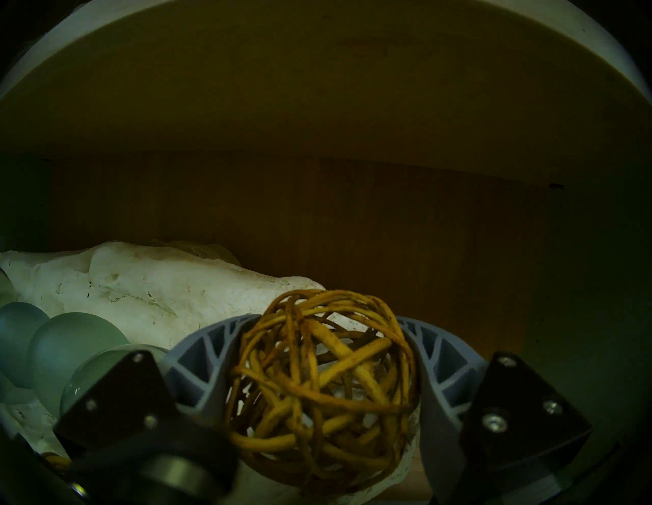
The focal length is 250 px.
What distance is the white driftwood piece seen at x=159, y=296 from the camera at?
8.5 in
